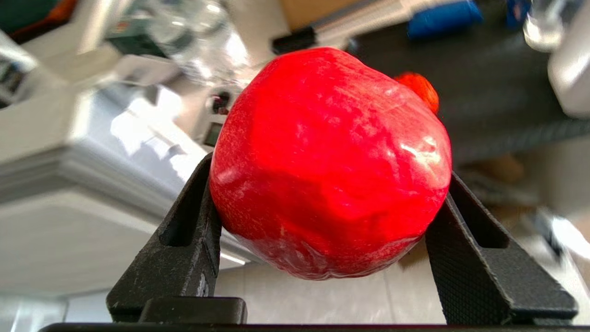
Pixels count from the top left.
Prompt: What's the depth of the smooth red apple at 329,138 in this frame? Roughly is fine.
Response: Its depth is about 3 in.

Prompt: For this image, is the camera closer to the spot at pixel 71,126 or not, when compared with the spot at pixel 437,175?
Response: no

Prompt: Looking from the camera, how much further away is the spot at pixel 5,127 than the spot at pixel 345,131? Roughly is fine.
Response: My estimate is 5 in.

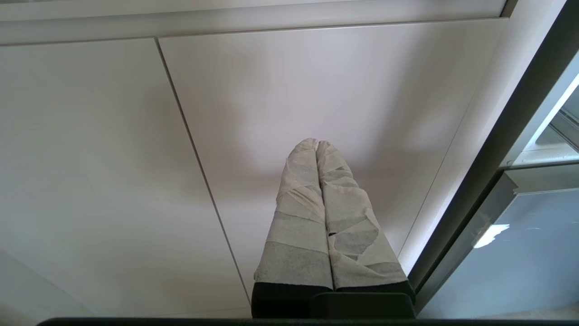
Prompt: What's the depth of the pale cabinet door at 317,90 in this frame? Roughly is fine.
Response: Its depth is about 16 in.

Prompt: For this image, is the camera closer to the spot at pixel 489,220 or not, when compared with the spot at pixel 236,122?
Response: no

Prompt: Looking from the camera, how much further away is the spot at pixel 496,153 than the spot at pixel 290,63? Roughly is fine.
Response: My estimate is 6 in.

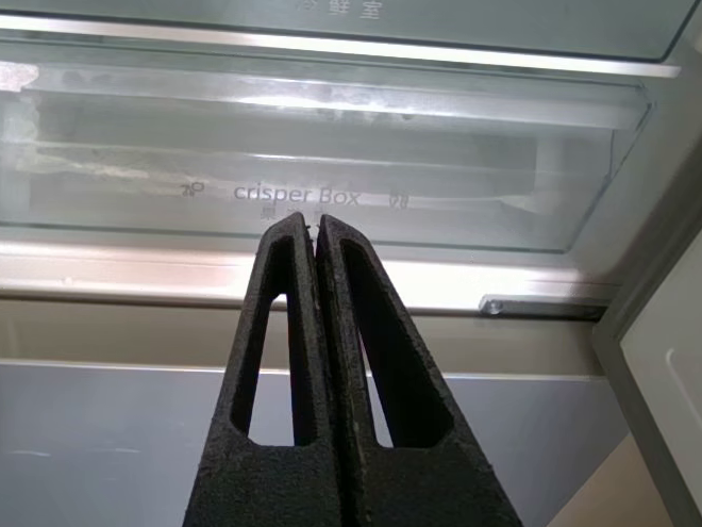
Prompt: What's the depth of the spot at pixel 689,86 in this frame? Roughly is fine.
Response: Its depth is about 18 in.

